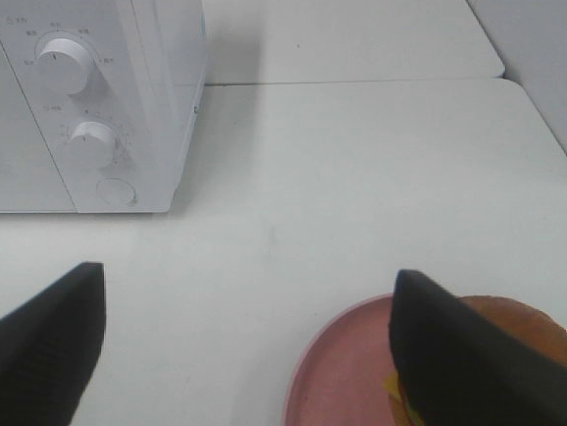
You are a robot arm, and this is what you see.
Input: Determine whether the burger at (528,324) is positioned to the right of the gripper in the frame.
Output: yes
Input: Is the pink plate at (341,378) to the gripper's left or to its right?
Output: right
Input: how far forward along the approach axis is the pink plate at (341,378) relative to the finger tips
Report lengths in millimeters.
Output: 172 mm
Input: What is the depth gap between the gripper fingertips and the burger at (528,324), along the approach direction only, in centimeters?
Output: 12.2 cm
